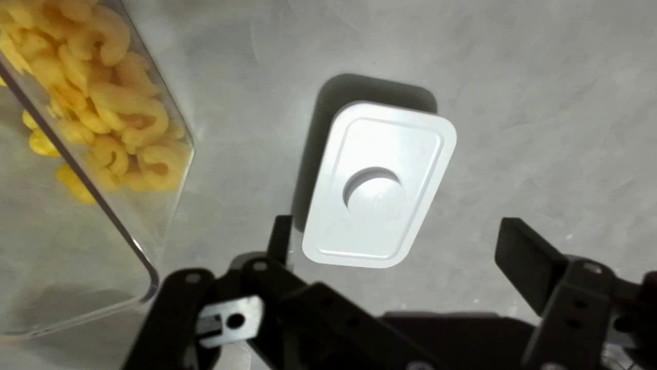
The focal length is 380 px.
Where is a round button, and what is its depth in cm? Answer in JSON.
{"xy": [375, 196], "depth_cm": 31.6}
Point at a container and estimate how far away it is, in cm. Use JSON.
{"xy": [80, 250], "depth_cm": 36.0}
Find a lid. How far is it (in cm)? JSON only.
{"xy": [391, 143], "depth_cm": 30.1}
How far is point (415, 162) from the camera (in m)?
0.31
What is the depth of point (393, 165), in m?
0.31
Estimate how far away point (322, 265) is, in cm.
40.6
